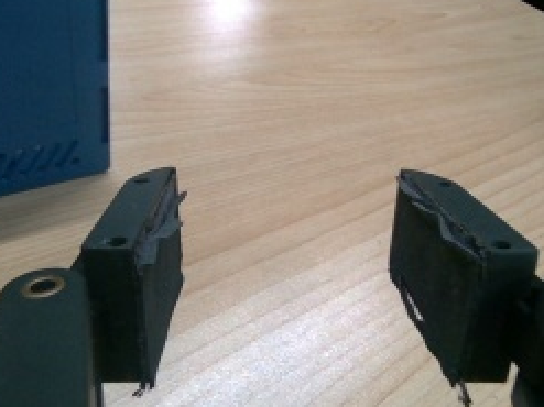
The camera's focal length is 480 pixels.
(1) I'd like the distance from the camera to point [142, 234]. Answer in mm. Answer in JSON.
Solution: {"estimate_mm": 82}
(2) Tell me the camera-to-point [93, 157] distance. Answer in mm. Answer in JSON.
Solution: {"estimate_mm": 193}
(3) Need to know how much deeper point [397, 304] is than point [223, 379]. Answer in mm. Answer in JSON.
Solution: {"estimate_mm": 37}
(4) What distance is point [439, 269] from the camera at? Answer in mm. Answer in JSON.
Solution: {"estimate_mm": 90}
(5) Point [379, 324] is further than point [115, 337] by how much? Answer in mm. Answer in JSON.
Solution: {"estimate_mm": 95}
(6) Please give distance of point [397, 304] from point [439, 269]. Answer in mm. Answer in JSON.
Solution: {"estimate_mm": 99}
